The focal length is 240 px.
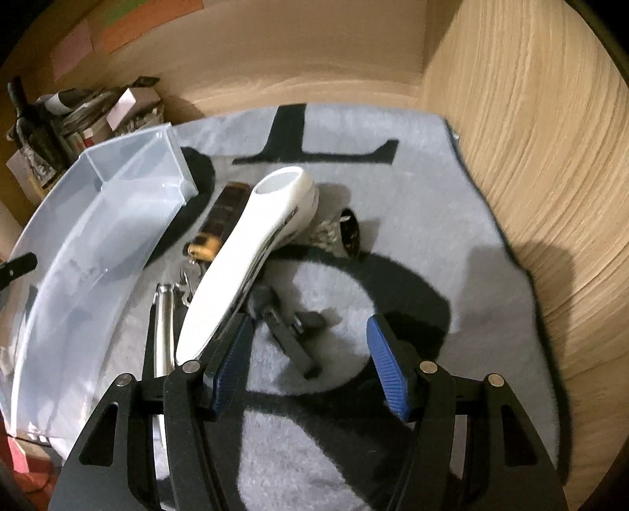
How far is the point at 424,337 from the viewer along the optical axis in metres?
0.121

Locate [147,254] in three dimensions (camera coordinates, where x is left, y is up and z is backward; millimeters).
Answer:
(135, 6, -171)

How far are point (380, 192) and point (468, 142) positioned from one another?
0.126m

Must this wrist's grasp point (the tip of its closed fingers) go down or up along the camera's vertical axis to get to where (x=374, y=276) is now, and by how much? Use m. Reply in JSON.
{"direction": "up", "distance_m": 0.027}

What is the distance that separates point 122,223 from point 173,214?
0.072m

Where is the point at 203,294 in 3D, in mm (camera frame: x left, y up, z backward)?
(59, -19, -126)

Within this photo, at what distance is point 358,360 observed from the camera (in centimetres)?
11.8

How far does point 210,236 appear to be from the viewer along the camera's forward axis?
0.160 meters

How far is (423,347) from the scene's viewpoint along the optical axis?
11.8 centimetres

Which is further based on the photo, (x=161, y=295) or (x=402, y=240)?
(x=402, y=240)

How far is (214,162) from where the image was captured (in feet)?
0.771

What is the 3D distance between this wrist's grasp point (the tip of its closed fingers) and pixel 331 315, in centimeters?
1.4

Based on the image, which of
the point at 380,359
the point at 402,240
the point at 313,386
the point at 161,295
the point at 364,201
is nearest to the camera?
the point at 380,359

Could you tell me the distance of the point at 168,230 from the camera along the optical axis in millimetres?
185

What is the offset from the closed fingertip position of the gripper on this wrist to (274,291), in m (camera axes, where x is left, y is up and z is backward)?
(0.021, 0.019, -0.011)

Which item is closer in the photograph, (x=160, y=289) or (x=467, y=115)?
(x=160, y=289)

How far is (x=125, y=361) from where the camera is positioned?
12.1 centimetres

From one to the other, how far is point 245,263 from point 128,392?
9.0cm

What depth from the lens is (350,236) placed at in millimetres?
149

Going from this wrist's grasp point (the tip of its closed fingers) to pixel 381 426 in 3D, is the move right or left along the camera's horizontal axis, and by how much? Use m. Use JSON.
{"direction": "right", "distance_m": 0.036}

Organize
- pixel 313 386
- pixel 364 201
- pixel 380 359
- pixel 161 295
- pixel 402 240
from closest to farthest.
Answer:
pixel 380 359
pixel 313 386
pixel 161 295
pixel 402 240
pixel 364 201

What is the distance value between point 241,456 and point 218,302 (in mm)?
85

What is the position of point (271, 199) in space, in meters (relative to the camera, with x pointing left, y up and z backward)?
(0.022, 0.037, -0.143)

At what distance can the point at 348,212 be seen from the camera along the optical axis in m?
0.150

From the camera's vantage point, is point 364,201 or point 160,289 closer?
point 160,289

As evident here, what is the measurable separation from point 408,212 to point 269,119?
0.222m
